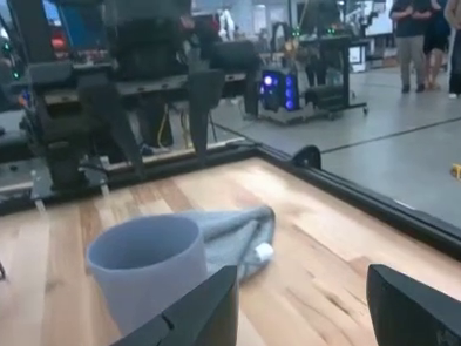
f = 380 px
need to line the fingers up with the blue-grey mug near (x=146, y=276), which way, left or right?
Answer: Left.
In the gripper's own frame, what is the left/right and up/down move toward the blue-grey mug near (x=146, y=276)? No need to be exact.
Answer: 9 centimetres left / 8 centimetres down.
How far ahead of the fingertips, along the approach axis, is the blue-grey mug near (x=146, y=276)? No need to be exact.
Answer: About 13 centimetres.
